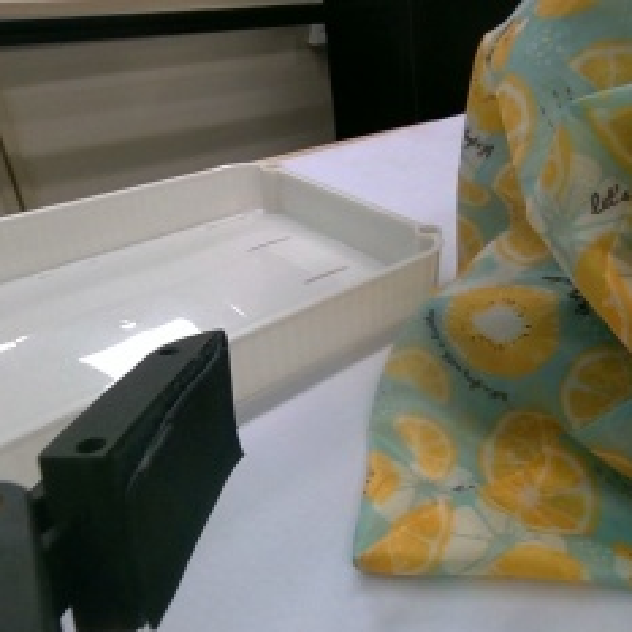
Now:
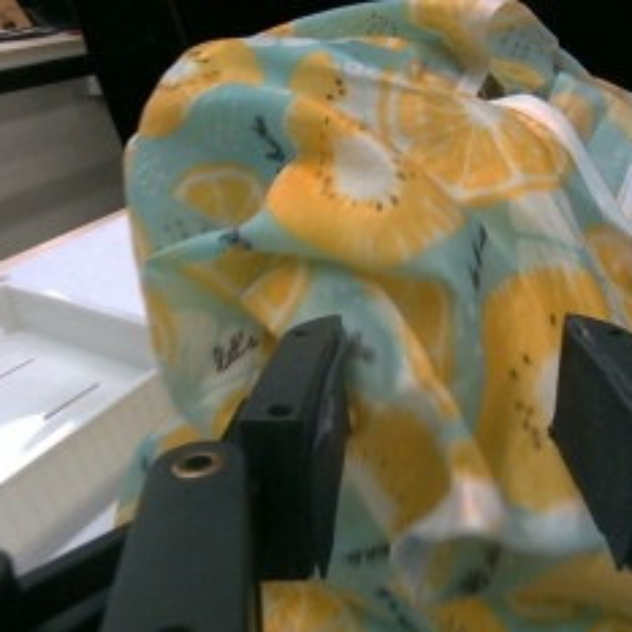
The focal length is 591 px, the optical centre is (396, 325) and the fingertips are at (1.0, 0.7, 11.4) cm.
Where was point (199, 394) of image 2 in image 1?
[572, 229]
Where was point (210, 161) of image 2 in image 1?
[613, 37]
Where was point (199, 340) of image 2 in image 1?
[584, 183]
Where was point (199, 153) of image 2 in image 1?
[605, 29]
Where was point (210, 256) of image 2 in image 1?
out of view
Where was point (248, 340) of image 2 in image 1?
[622, 193]
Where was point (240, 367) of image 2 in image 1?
[612, 214]
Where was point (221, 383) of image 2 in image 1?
[593, 224]
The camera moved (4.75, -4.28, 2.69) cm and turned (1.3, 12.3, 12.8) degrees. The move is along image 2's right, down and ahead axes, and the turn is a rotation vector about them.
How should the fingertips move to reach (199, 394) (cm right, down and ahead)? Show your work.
In image 1: (572, 229)
Lens distortion: small
With the camera's turn undone = (572, 229) rotated by (-1.3, -12.3, -12.8) degrees = (418, 224)
Shift in x = 418 - 199 = 219 px
Pixels from centre = 418 - 396 = 22 px
Depth = (focal length * move right - pixels from centre * move ahead) / shift = (591 * 4.75 - 22 * 2.69) / 219 = (2807.25 - 59.18) / 219 = 2748.07 / 219 = 12.5 cm
Right of the camera = (x - centre x) * depth / focal length = (199 - 396) * 12.5 / 591 = -4.2 cm
Down from the camera = (y - centre y) * depth / focal length = (394 - 325) * 12.5 / 591 = 1.5 cm
From the fingertips = (right, down, depth) - fingertips = (-4.2, 1.5, 12.5) - (1.0, 0.7, 11.4) = (-5.2, 0.8, 1.1) cm
If I closed now, would that point be between the fingertips? no
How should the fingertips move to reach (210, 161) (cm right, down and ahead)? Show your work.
In image 1: (613, 37)
Lens distortion: small
With the camera's turn undone = (613, 37) rotated by (-1.3, -12.3, -12.8) degrees = (414, 40)
Shift in x = 414 - 210 = 204 px
Pixels from centre = 414 - 396 = 18 px
Depth = (focal length * move right - pixels from centre * move ahead) / shift = (591 * 4.75 - 18 * 2.69) / 204 = (2807.25 - 48.42) / 204 = 2758.83 / 204 = 13.5 cm
Right of the camera = (x - centre x) * depth / focal length = (210 - 396) * 13.5 / 591 = -4.2 cm
Down from the camera = (y - centre y) * depth / focal length = (161 - 325) * 13.5 / 591 = -3.7 cm
From the fingertips = (right, down, depth) - fingertips = (-4.2, -3.7, 13.5) - (1.0, 0.7, 11.4) = (-5.2, -4.4, 2.1) cm
If I closed now, would that point be between the fingertips? no
